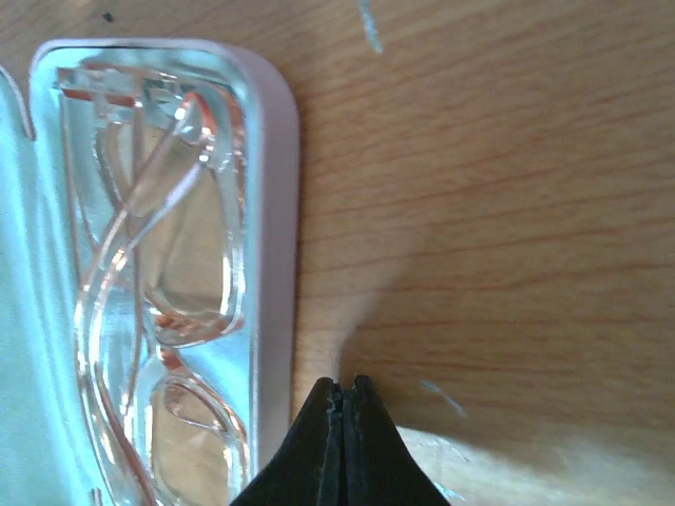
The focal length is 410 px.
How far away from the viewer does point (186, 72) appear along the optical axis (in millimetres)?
88

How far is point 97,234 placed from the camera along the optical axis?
12.4 cm

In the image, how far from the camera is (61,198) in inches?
5.10

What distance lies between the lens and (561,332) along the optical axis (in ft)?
0.234

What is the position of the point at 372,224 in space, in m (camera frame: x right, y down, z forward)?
(0.007, -0.005, 0.082)

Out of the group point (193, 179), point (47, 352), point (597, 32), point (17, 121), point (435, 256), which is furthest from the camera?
point (47, 352)

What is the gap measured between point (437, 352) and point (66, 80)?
11.7cm

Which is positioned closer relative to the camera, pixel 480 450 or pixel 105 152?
pixel 480 450

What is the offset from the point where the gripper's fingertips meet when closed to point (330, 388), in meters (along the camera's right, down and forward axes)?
(-0.003, -0.004, -0.011)

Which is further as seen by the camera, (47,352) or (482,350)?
(47,352)

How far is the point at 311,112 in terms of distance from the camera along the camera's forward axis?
0.082 meters

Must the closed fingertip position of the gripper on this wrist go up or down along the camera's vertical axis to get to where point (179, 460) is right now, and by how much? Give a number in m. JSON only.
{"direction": "down", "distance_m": 0.037}

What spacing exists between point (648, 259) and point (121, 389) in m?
0.150

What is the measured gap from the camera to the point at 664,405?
6.7 cm

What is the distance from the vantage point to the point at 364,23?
72mm

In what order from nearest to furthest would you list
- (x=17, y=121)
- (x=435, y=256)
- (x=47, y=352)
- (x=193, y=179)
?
(x=435, y=256) → (x=193, y=179) → (x=17, y=121) → (x=47, y=352)

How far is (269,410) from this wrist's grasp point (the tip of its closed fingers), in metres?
0.019

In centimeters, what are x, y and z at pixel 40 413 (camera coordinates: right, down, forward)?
(-13.7, 7.5, 18.8)

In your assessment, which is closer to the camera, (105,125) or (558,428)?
(558,428)

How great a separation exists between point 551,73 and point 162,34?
0.270 feet

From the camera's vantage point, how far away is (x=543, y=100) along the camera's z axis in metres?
0.063

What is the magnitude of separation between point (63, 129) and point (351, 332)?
0.331 feet

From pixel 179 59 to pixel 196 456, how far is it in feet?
0.381

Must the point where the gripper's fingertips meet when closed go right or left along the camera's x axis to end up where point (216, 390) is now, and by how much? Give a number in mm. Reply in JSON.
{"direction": "left", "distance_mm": 35}

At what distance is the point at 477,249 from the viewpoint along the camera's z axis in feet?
0.243

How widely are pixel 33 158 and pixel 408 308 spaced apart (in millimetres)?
129

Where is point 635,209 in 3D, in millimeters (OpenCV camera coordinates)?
(45, -6, 61)
